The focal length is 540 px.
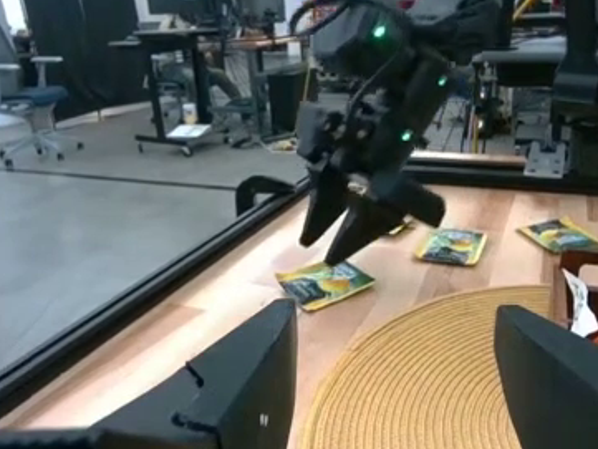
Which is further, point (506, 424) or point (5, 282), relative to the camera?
point (5, 282)

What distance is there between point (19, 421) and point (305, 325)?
0.648ft

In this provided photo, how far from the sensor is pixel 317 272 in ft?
1.604

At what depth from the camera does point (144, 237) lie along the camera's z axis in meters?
2.491

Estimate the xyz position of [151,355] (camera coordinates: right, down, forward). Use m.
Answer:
(-0.107, 0.096, 0.403)

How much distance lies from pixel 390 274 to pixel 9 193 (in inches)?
126.38

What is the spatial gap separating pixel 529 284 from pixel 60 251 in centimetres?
236.6

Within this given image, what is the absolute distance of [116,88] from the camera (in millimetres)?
4250

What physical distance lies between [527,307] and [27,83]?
417.2cm

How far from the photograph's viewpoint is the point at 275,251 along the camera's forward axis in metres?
0.536

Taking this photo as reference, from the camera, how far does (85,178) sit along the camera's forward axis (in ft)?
10.849

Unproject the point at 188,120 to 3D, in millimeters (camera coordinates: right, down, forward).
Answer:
(-820, -782, 4146)

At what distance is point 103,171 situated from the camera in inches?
132.77

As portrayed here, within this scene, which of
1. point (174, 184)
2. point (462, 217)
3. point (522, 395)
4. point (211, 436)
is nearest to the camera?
point (211, 436)

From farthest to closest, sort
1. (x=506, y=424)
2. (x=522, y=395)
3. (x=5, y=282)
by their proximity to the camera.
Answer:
(x=5, y=282)
(x=506, y=424)
(x=522, y=395)

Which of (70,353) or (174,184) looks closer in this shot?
(70,353)

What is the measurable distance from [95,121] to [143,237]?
93.02 inches

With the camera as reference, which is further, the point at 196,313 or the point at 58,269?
the point at 58,269

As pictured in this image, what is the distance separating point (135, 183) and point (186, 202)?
0.497 m

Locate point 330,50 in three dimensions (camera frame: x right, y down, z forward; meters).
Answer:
(0.025, -0.132, 0.408)

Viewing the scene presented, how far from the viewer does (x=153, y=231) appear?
8.323 ft

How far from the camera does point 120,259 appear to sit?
2.331 meters

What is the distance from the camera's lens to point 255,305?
1.476 feet
